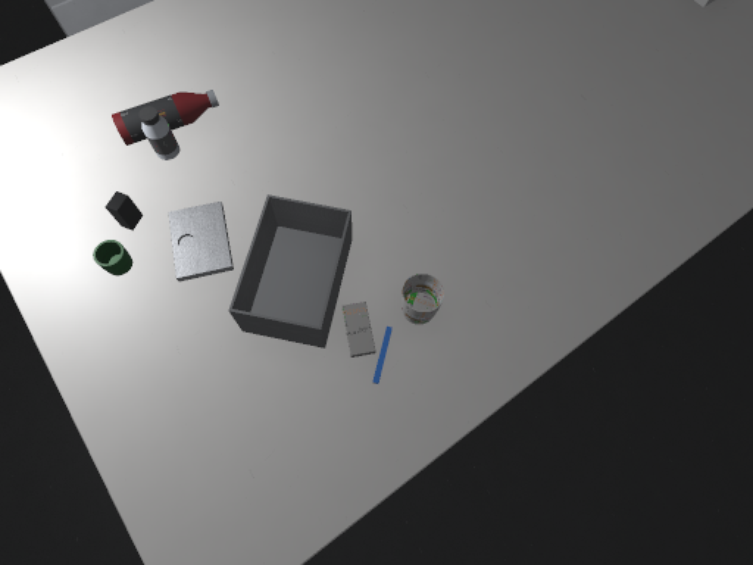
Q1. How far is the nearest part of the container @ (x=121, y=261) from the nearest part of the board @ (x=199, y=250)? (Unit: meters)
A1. 0.068 metres

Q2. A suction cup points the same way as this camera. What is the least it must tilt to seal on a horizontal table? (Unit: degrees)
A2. 23 deg

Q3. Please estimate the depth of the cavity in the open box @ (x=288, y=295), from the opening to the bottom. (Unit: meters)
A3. 0.092 metres

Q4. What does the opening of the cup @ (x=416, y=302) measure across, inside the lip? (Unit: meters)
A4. 0.061 metres

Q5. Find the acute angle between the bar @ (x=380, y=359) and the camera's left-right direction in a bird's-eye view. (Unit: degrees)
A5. 76 deg

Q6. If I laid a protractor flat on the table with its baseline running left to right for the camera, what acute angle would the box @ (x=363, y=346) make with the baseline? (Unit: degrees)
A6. 79 deg

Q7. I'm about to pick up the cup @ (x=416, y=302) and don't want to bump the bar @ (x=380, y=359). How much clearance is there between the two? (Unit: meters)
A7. 0.027 metres

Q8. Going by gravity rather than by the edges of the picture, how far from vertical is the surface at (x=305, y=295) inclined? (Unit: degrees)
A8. 90 deg

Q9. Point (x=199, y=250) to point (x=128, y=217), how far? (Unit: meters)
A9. 0.131 metres

